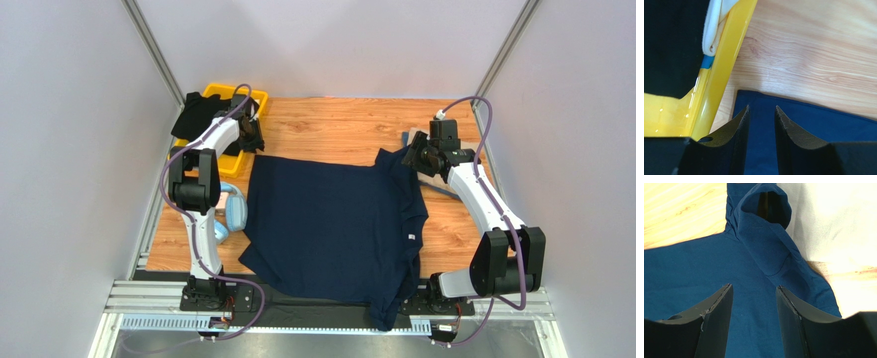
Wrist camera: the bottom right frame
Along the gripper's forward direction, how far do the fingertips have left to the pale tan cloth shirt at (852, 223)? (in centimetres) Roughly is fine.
7 centimetres
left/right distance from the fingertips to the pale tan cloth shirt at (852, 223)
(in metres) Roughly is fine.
right by 0.11 metres
